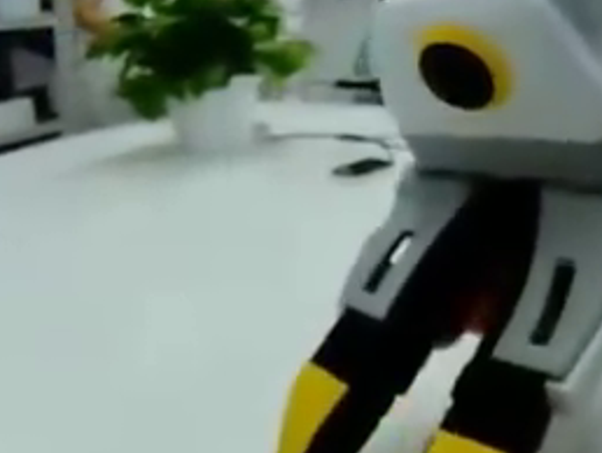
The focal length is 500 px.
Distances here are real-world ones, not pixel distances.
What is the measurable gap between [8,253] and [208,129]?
17.57 inches

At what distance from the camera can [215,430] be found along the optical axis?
183 millimetres

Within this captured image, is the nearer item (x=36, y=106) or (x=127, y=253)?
(x=127, y=253)

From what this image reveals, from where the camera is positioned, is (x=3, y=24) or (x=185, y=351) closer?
(x=185, y=351)

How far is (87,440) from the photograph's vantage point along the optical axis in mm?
173

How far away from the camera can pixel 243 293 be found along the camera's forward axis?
1.001 ft

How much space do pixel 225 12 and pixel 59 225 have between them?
0.422 meters

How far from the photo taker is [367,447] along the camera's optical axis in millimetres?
177

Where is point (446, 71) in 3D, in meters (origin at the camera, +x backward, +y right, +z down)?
(-0.121, 0.038, -0.041)

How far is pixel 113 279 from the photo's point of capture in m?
0.324

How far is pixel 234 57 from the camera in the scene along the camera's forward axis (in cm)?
71.2

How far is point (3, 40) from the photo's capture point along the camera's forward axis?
221.2cm

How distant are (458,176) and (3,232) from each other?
1.466ft

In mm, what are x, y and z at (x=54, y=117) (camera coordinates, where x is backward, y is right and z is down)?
(-2600, -1413, -684)

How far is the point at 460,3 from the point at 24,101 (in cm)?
271.1

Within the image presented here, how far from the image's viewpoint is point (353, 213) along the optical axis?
474 mm
